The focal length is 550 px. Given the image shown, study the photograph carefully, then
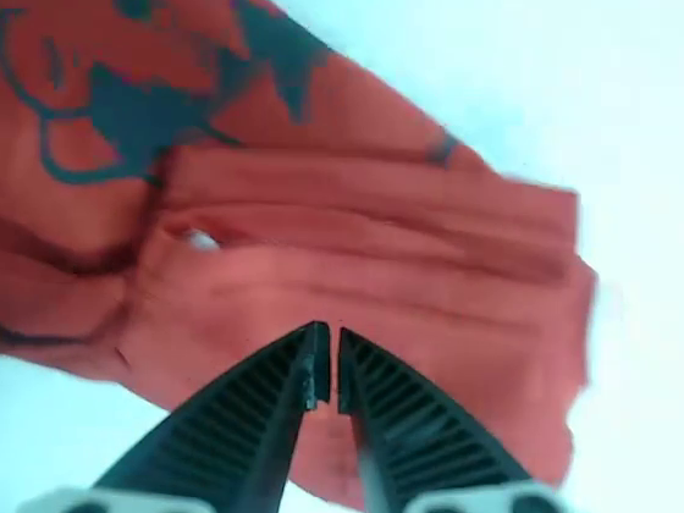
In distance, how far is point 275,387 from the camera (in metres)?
0.11

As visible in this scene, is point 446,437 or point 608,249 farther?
point 608,249

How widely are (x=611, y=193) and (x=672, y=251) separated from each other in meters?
0.03

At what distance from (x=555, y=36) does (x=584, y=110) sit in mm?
23

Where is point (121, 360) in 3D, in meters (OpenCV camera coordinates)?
(-0.065, 0.031, 0.164)

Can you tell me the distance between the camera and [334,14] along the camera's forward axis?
0.15 meters

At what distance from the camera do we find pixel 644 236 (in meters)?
0.17

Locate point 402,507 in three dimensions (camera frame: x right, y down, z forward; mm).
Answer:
(9, 36, 79)

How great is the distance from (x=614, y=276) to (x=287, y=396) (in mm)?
121

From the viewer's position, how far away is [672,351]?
0.18m

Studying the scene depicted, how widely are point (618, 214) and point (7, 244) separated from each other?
0.598ft

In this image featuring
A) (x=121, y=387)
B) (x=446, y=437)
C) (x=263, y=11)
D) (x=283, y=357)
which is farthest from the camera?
(x=121, y=387)

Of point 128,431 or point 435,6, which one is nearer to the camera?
point 435,6

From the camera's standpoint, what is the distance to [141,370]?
165 mm

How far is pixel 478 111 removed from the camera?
0.16m

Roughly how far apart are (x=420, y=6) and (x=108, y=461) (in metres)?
0.17

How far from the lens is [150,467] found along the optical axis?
0.286 ft

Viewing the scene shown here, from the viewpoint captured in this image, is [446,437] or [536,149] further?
[536,149]

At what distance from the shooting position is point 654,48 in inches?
6.19

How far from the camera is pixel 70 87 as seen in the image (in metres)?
0.15

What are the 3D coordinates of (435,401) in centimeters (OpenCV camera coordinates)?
(1.8, 2.7, 10.3)

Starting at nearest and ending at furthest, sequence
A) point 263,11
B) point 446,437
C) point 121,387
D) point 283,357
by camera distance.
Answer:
1. point 446,437
2. point 283,357
3. point 263,11
4. point 121,387

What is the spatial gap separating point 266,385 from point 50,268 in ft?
0.29
